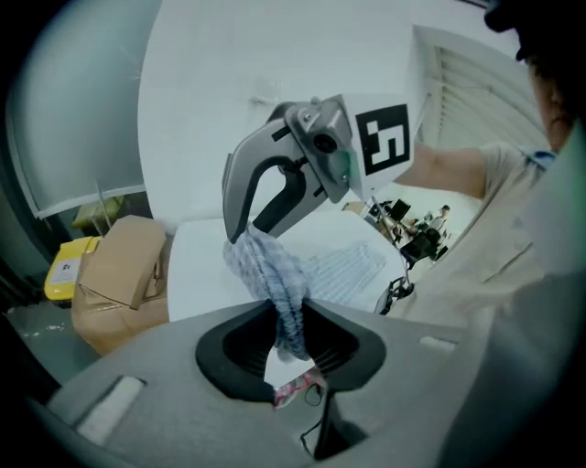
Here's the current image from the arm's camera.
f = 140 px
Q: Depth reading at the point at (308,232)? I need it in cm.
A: It's 65.4 centimetres away.
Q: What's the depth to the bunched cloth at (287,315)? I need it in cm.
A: 9.4 centimetres from the camera.
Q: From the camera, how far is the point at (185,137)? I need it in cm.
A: Close to 31.8 centimetres.
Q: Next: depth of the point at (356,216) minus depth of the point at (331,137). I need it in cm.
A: Around 92.4 centimetres, I think.
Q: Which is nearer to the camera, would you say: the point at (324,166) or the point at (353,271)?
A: The point at (324,166) is closer to the camera.
